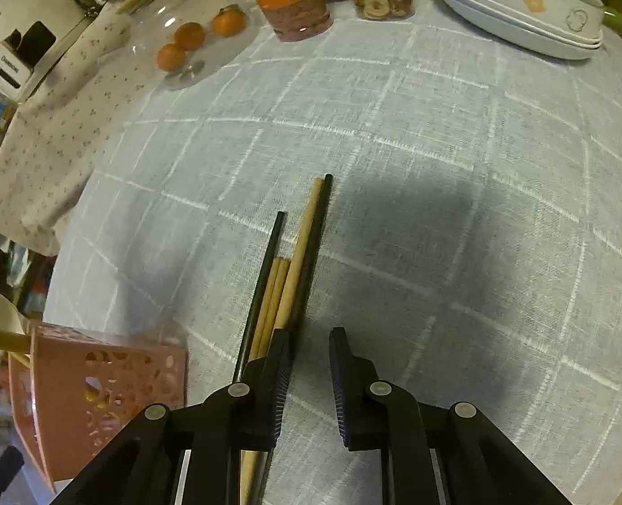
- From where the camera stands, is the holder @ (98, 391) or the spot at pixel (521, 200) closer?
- The holder @ (98, 391)
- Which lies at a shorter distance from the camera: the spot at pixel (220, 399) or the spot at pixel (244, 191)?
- The spot at pixel (220, 399)
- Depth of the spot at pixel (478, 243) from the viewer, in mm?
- Approximately 114 mm
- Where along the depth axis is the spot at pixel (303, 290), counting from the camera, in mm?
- Approximately 134 mm
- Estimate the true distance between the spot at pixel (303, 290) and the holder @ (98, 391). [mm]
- Approximately 113 mm
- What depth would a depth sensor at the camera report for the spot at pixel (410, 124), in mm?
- Approximately 141 mm
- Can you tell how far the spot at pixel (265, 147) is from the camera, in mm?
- Approximately 168 mm
